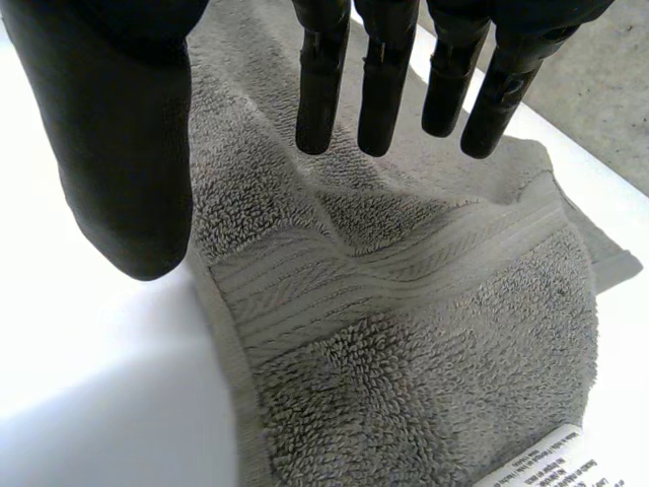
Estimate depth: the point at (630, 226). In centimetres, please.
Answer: 50.2
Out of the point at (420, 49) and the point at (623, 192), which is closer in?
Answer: point at (623, 192)
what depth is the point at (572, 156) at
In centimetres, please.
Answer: 57.9
